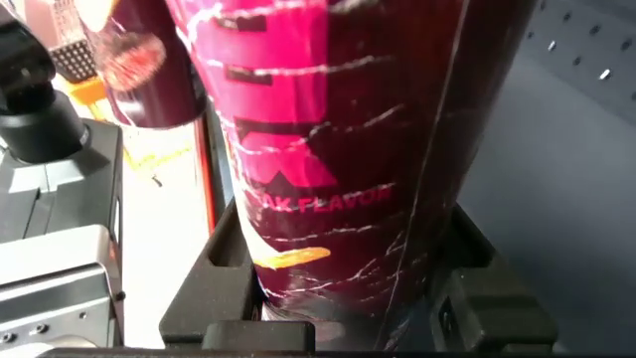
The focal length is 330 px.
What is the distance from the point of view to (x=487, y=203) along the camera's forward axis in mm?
211

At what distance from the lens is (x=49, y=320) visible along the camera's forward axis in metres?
0.319

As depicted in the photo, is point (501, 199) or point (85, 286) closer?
point (501, 199)

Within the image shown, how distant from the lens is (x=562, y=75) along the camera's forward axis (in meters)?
0.272

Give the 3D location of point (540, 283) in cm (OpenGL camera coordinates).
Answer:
(12.7, -6.0, -18.1)

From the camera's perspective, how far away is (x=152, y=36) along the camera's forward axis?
0.599ft

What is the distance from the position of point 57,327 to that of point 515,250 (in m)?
0.405

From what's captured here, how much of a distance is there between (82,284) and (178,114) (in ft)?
0.796

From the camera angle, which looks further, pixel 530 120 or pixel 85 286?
pixel 85 286

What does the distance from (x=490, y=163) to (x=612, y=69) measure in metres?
0.116

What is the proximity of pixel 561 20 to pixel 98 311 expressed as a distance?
50.4 cm

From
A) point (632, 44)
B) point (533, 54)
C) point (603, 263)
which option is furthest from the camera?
point (533, 54)

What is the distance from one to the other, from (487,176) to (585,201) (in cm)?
5.9

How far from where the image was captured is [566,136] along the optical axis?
0.789 feet

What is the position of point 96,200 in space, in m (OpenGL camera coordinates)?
(-0.269, -0.028, -0.399)

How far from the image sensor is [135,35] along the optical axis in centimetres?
18.0

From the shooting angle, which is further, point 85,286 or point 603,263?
point 85,286

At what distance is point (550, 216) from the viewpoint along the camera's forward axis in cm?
20.1

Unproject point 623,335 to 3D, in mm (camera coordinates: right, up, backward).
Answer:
(154, -79, -161)

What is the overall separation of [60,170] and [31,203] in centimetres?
5.0

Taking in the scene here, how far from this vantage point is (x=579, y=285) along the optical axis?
0.177m

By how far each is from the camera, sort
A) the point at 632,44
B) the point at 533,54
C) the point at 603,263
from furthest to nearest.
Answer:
the point at 533,54
the point at 632,44
the point at 603,263

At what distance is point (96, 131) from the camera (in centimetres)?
46.7
